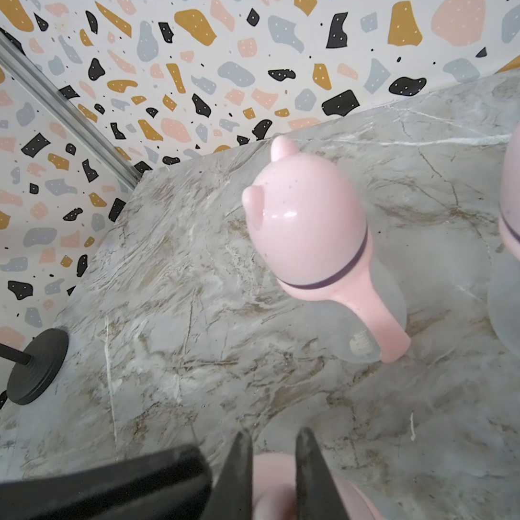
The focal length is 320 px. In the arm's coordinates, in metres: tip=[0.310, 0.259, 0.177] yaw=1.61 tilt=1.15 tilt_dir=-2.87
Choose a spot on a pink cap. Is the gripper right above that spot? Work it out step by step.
Pink cap: pixel (273, 506)
Spot straight below the gripper: (395, 489)
Offset right in the picture ≈ 0.004 m
Offset up in the picture ≈ -0.014 m
Picture right, in the arm's axes = (cos(yaw), sin(yaw)) = (cos(1.61), sin(1.61)) = (-0.039, 0.999)
Picture up, in the arm's axes = (-sin(yaw), cos(yaw)) = (-0.999, -0.039)
Move = offset right * picture right + offset up * picture up = 0.004 * (-0.039, 0.999) + (-0.014) * (-0.999, -0.039) = (0.014, 0.005) m
Goal = tip + move = (0.310, 0.259) + (0.014, 0.005) = (0.324, 0.264) m
Length of the move = sqrt(0.014^2 + 0.005^2) = 0.015 m
Lined up (within 0.02 m)? 0.015 < 0.02, so yes
